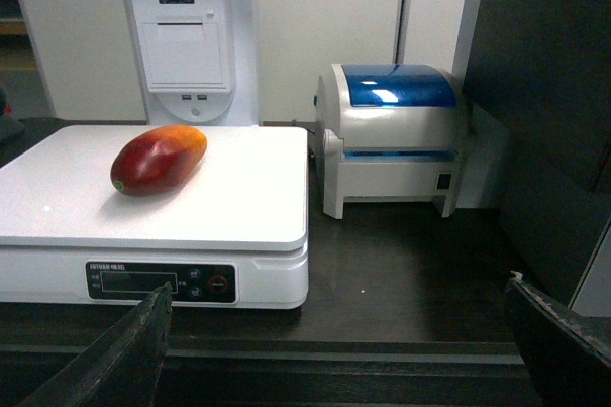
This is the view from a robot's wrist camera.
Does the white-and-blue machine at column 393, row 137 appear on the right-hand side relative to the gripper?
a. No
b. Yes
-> b
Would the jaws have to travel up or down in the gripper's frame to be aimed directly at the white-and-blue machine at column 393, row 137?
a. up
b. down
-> b
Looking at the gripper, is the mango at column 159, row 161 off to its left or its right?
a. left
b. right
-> a
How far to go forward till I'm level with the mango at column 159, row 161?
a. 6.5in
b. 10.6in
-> b
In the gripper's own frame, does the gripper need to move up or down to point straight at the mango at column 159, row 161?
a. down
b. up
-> a
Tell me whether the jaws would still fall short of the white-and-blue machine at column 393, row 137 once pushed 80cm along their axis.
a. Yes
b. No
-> b
